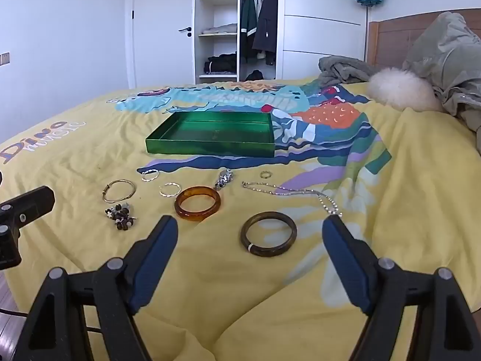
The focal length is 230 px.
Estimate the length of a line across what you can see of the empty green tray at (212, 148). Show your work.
Actual span: about 31.9 cm
Edge pixels: (153, 131), (273, 134)
Span in pixels = sqrt((273 - 153)^2 + (134 - 131)^2) = 120 px
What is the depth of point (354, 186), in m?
0.37
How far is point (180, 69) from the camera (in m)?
2.38
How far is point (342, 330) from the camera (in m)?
0.16
